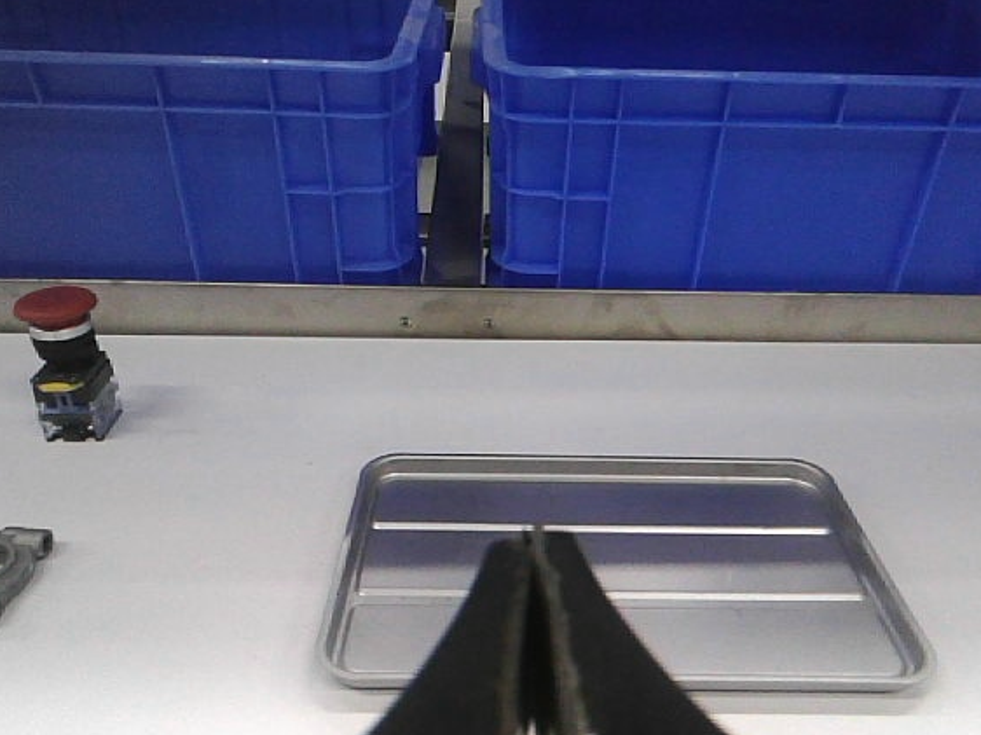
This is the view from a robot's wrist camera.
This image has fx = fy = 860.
The lateral correction needed for the tray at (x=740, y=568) is to the right.
